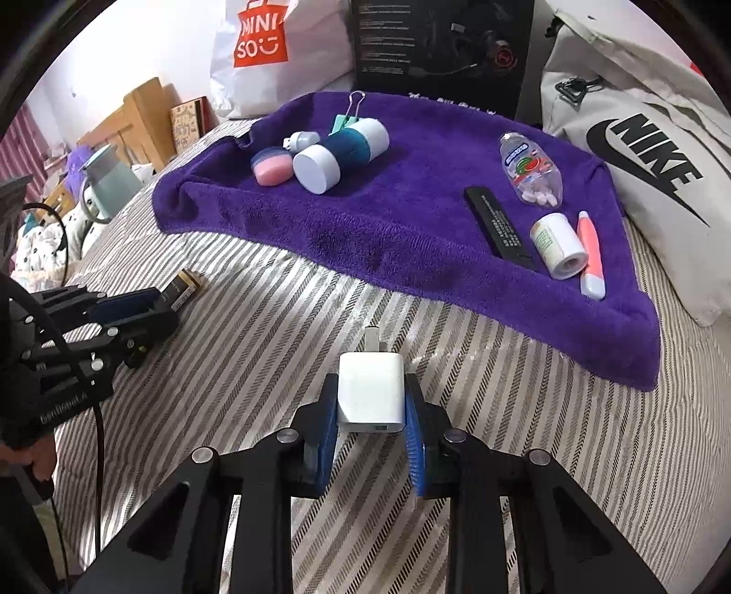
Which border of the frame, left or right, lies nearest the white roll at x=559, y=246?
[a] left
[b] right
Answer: [b] right
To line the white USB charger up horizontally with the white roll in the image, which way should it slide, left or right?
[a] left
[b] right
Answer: [b] right
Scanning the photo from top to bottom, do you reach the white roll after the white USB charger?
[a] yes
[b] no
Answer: [b] no
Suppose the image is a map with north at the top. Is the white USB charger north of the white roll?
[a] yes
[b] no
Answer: [b] no
